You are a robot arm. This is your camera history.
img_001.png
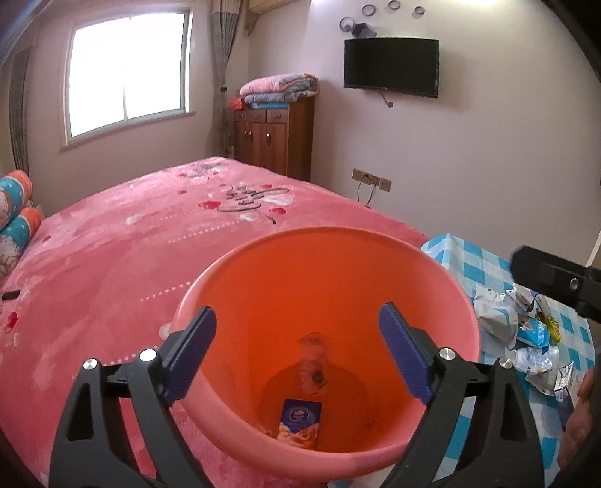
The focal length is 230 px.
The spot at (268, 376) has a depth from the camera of 10 in.
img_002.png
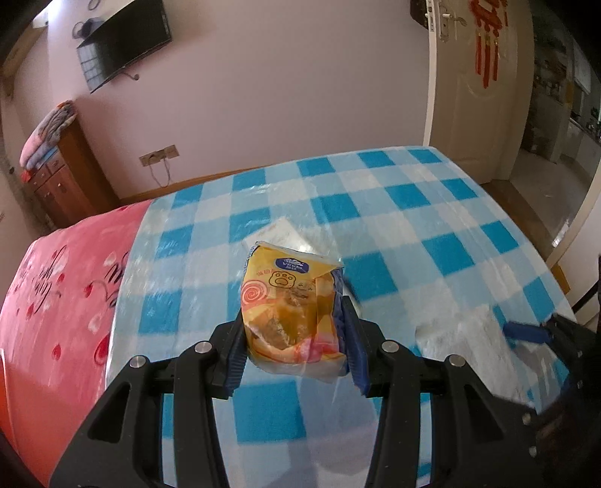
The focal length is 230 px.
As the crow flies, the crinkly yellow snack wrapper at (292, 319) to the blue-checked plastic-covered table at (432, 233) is 9 in.
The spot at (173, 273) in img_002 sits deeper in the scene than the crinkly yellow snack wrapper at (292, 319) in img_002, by 6 in.
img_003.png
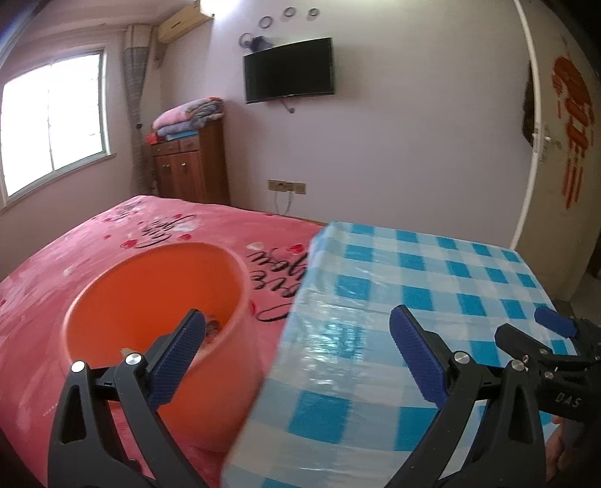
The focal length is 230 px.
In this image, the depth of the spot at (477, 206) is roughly 47 in.
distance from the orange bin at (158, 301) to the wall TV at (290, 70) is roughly 64 in
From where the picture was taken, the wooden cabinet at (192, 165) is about 72 in away.
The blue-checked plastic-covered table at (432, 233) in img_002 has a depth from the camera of 10 in.
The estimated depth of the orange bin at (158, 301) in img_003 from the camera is 11 in.
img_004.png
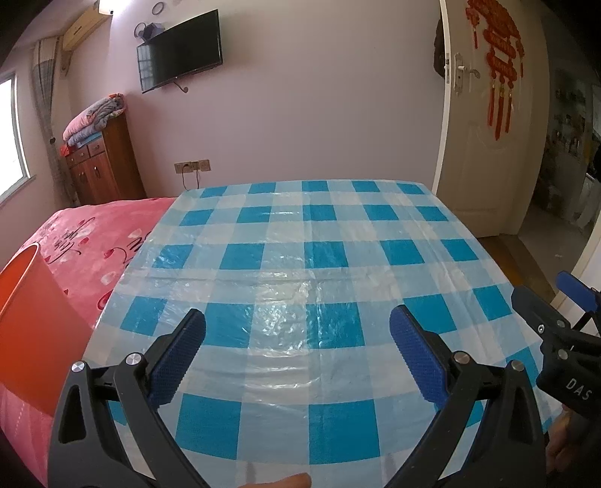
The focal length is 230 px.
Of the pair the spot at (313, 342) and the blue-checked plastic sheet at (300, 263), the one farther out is the blue-checked plastic sheet at (300, 263).
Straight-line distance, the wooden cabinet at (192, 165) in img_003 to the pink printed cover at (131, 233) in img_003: 47 in.
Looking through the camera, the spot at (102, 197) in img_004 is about 61 in away.
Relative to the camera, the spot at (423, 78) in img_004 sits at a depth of 39 in.
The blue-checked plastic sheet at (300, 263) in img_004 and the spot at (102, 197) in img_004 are 89 in apart.
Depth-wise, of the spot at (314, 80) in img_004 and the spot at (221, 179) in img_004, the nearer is the spot at (314, 80) in img_004.
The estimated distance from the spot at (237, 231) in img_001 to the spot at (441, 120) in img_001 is 56 in.
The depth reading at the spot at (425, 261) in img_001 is 7 in.
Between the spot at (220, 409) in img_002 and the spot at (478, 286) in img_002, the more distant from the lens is the spot at (478, 286) in img_002.
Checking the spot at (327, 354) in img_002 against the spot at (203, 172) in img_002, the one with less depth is the spot at (327, 354) in img_002.
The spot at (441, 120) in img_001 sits 44 in from the camera.
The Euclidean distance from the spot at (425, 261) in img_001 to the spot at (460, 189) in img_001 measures 57 in.
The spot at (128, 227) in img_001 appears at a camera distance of 27 in.
